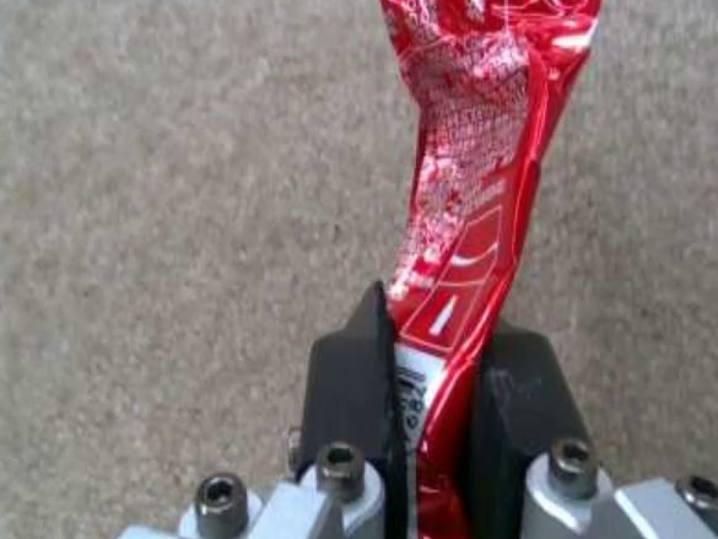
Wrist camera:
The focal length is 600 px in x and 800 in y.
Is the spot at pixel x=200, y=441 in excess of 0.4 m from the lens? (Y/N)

N

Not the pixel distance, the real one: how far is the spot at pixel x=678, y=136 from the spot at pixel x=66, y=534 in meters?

Straight line: 0.238 m.

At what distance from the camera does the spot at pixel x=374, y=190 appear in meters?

Roughly 0.229 m.

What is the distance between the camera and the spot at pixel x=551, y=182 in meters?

Roughly 0.218 m.

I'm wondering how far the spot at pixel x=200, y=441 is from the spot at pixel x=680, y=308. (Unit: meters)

Around 0.163 m, point to point.

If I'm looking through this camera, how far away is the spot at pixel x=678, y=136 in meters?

That's 0.218 m.

